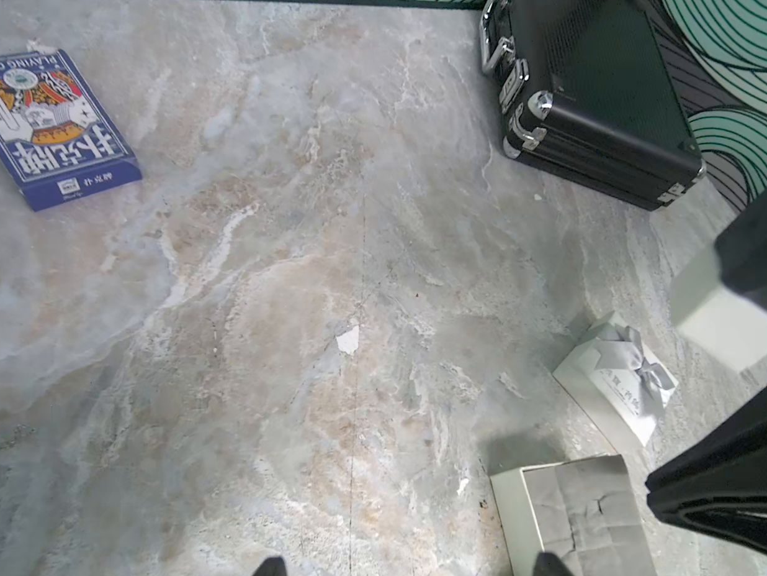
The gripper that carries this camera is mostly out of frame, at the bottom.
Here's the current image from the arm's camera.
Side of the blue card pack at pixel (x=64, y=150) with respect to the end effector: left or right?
The lateral correction needed for the blue card pack at pixel (x=64, y=150) is to the left.

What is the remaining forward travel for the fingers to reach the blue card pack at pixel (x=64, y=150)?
The forward offset of the blue card pack at pixel (x=64, y=150) from the gripper's fingertips along the gripper's axis is 0.194 meters.

